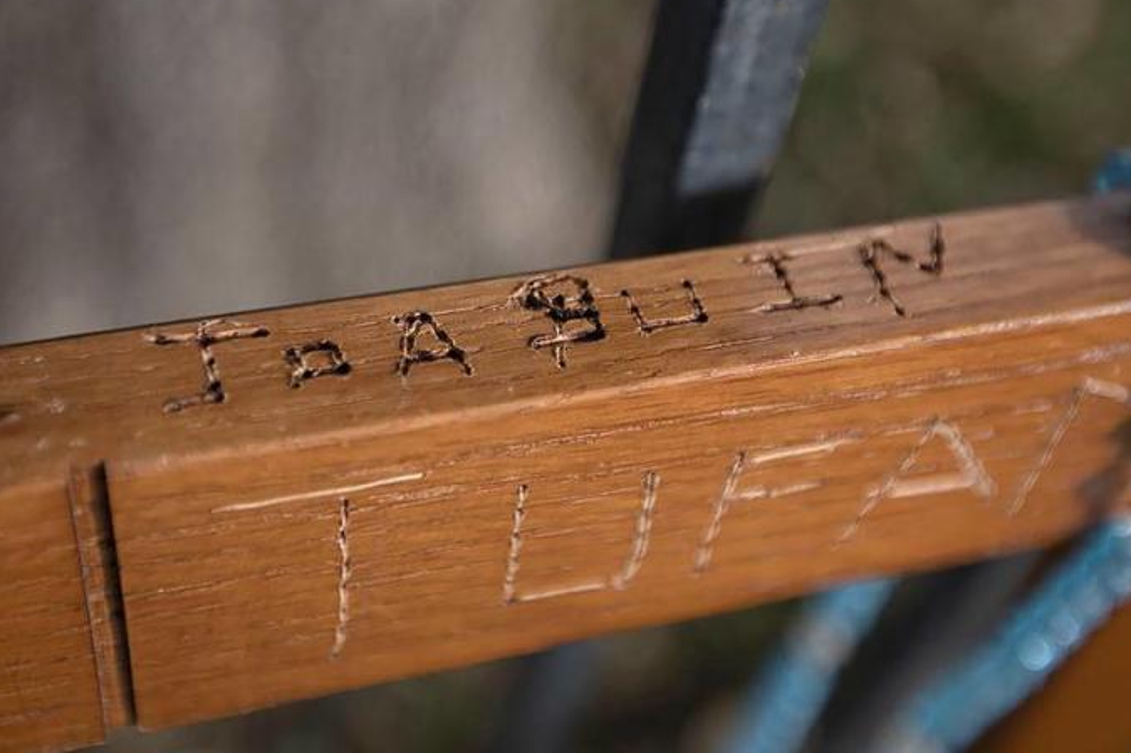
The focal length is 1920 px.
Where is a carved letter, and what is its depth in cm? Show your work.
Location: (341, 537)
Edges: (324, 488), (341, 653)
Span in the image = √((341 - 324)² + (653 - 488)²) = 166 px
True span ≈ 2.1 cm
Distance = focal length · true span / span in the image = 1920 · 2.1 / 166 = 24.3 cm
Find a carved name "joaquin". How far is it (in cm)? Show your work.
Location: (542, 304)
Edges: (146, 337), (938, 264)
Span in the image = √((938 - 146)² + (337 - 264)²) = 795 px
True span ≈ 10.0 cm
Distance = focal length · true span / span in the image = 1920 · 10.0 / 795 = 24.2 cm
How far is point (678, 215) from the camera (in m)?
0.29
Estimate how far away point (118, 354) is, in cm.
23.0
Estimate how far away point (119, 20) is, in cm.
30.2
